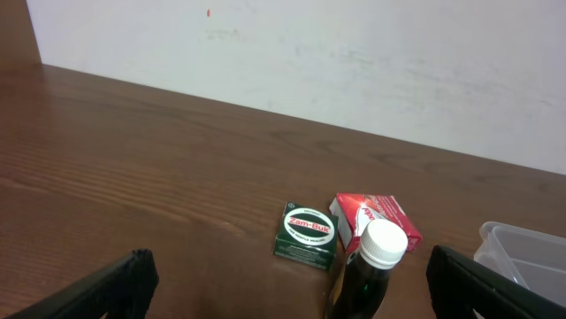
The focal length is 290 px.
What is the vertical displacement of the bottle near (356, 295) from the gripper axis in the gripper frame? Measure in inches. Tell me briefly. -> Approximately 4.2 inches down.
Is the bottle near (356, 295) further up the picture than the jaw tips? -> No.
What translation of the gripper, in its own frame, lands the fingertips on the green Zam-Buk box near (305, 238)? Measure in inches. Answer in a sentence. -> The gripper should go 0.8 inches to the right, 5.0 inches down and 6.2 inches forward.
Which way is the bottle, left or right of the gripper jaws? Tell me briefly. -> Confirmed: right.
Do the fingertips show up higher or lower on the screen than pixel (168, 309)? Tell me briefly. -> In the picture, the fingertips appear higher than pixel (168, 309).
